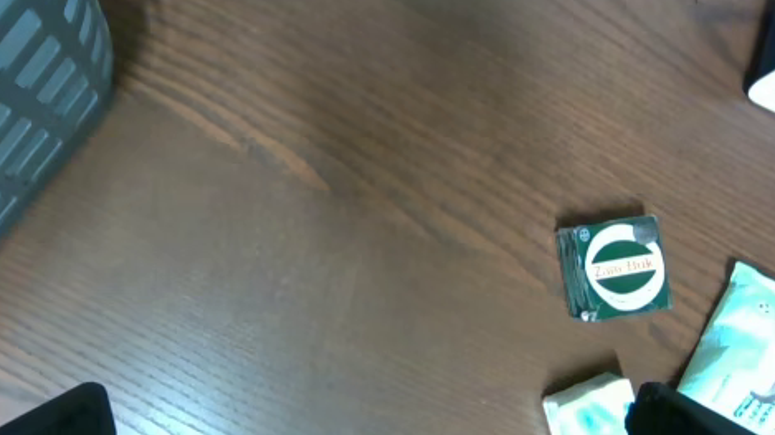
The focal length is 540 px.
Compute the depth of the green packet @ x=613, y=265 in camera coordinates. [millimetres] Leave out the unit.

344

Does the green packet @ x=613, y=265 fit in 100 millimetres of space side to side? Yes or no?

Yes.

